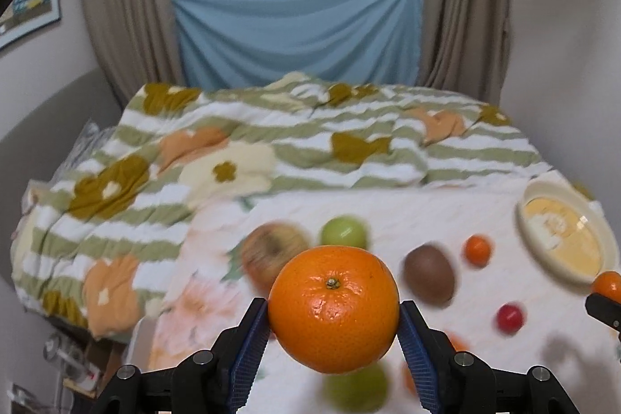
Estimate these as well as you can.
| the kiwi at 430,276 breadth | 4.7 cm |
